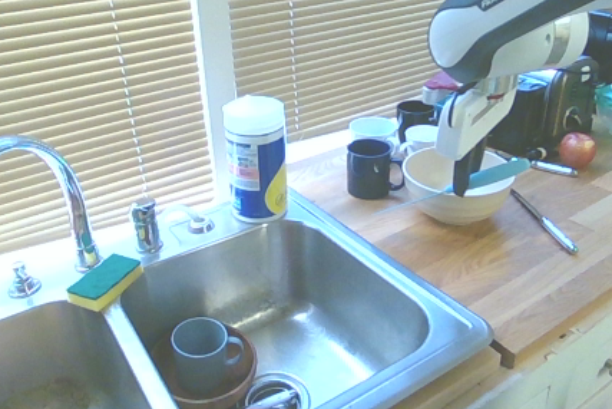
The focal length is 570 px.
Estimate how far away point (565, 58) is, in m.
0.633
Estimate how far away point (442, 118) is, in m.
0.731
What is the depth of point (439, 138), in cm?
74.0
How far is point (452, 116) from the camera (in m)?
0.720
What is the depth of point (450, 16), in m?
0.611
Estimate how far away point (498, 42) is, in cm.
56.4
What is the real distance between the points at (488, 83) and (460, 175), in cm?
15.7
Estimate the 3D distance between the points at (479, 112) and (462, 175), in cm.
11.1
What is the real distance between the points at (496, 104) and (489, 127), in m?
0.034
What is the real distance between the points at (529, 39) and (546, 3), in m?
0.109
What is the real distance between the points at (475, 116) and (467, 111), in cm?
4.1
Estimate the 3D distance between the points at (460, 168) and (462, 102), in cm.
13.6
